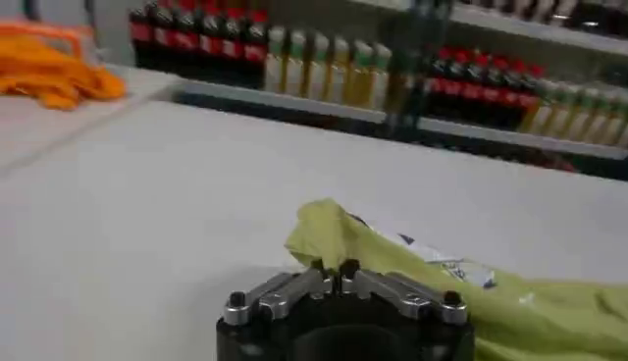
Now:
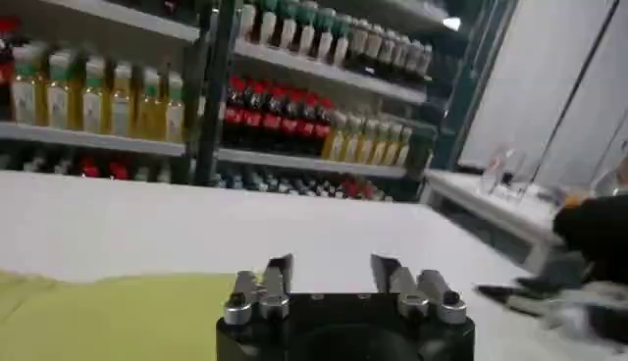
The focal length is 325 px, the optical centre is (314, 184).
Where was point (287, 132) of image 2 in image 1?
[487, 102]
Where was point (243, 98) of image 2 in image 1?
[445, 66]
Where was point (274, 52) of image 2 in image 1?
[486, 15]
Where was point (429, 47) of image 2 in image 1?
out of view
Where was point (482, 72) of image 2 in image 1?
out of view
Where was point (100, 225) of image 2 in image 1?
[382, 171]
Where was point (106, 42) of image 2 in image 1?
[322, 20]
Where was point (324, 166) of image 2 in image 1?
[522, 140]
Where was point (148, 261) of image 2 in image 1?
[432, 204]
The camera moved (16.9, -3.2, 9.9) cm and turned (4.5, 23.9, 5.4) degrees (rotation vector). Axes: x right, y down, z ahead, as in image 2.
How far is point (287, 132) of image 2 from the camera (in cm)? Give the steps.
In image 1: (487, 102)
Lens distortion: small
Corrected for the turn = (487, 102) rotated by (-4.5, -23.9, -5.4) degrees = (330, 129)
Shift in x = 330 − 287 = 43 px
Pixels from centre = 330 − 314 = 16 px
Depth = (focal length × move right − pixels from centre × move ahead) / shift = (325 × 16.9 − 16 × 9.9) / 43 = (5492.5 − 158.4) / 43 = 5334.1 / 43 = 124.0 cm
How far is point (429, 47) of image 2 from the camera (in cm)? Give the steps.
In image 1: out of view, so can't triangulate
Estimated depth ≈ 141.5 cm
